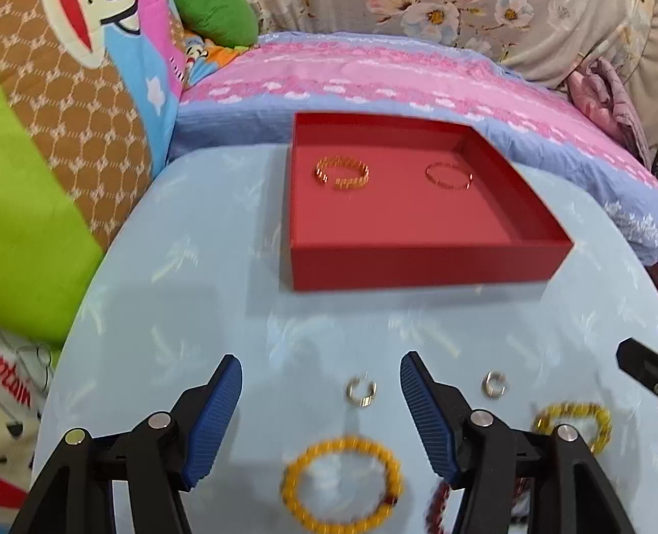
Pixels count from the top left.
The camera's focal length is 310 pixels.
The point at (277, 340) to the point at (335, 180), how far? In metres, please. It comes to 0.195 metres.
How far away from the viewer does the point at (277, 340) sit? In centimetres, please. About 20.2 centimetres from the camera.
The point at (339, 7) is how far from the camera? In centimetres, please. Maybe 82.7 centimetres.
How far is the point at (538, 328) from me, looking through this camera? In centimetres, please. 21.1 centimetres from the camera.
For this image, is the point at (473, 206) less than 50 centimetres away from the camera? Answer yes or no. yes
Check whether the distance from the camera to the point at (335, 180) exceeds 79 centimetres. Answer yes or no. no
